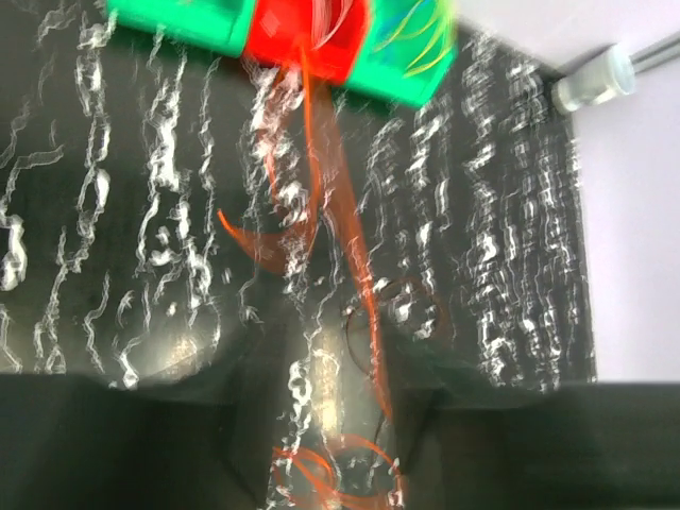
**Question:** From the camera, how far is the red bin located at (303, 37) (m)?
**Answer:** 0.470 metres

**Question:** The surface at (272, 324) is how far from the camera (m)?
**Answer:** 0.114 metres

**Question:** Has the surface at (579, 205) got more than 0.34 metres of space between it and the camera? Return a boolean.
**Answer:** true

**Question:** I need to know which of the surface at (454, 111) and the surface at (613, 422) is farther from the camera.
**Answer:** the surface at (454, 111)

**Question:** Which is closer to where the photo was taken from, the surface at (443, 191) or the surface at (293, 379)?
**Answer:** the surface at (293, 379)

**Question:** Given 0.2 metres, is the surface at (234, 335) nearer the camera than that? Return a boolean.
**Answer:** false

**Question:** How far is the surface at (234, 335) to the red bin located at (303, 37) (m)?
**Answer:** 0.339 metres

